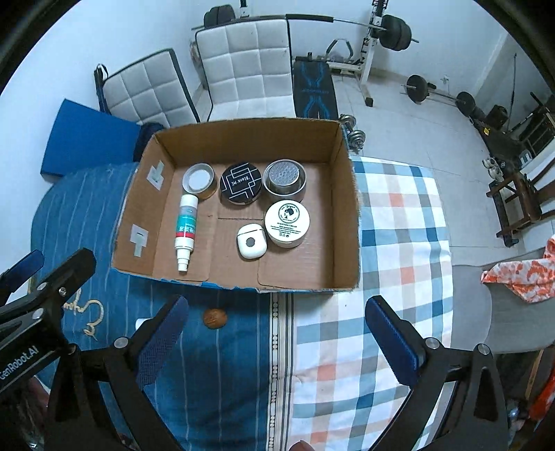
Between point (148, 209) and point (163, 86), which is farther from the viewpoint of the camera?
point (163, 86)

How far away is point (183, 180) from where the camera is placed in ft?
1.160

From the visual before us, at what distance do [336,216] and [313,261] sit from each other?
0.262 feet

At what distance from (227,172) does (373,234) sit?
0.904ft

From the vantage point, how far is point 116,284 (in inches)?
13.27

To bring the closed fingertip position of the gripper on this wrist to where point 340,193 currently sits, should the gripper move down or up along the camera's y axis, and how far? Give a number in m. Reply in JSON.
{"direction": "up", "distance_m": 0.101}

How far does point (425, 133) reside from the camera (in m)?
1.295

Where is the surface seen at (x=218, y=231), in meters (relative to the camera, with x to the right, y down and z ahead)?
(-0.099, -0.008, 0.357)

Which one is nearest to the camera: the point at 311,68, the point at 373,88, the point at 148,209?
the point at 148,209

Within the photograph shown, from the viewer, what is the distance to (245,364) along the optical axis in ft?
0.962

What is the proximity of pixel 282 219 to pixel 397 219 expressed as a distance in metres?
0.218

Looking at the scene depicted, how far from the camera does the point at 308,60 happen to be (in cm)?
133.8

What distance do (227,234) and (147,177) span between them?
0.584ft

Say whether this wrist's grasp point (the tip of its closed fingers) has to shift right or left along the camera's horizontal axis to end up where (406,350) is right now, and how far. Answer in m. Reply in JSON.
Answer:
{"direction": "right", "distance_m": 0.049}

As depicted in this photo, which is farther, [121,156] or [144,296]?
[121,156]

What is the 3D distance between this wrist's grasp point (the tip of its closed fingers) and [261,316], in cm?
20.8

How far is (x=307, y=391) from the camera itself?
27.4cm

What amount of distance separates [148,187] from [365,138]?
1290 mm

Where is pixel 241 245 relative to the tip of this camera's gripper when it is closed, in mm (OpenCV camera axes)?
(-54, -21, 198)

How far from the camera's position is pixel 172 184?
1.279 ft

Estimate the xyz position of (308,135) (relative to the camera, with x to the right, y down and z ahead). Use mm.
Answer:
(52, -163, 319)

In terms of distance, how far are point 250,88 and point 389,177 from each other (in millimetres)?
795

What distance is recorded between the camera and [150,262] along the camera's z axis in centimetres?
33.3

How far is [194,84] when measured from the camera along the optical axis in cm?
140.5

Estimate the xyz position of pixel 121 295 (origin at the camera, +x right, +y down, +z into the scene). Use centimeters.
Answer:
(-30.8, 11.8, 33.1)

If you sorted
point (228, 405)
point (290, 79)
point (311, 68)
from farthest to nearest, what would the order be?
point (311, 68) → point (290, 79) → point (228, 405)

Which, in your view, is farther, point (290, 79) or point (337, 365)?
point (290, 79)
